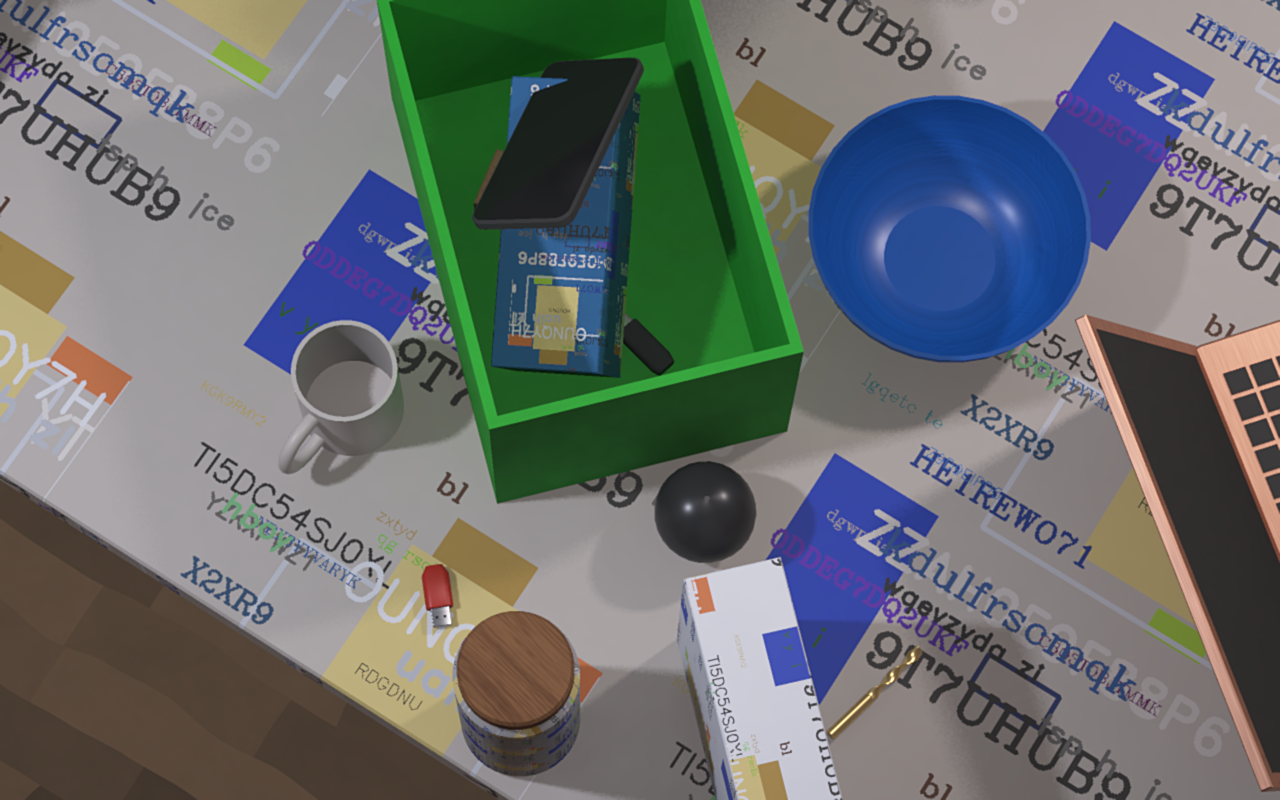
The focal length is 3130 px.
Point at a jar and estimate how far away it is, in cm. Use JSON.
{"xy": [518, 693], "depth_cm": 188.1}
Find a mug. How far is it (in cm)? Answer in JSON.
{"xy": [343, 393], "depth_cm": 209.3}
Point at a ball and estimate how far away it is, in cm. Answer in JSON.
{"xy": [705, 512], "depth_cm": 200.8}
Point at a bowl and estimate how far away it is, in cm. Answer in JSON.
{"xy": [949, 228], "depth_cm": 213.5}
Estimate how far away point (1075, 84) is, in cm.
217.3
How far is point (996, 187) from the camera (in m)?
2.133
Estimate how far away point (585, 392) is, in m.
2.097
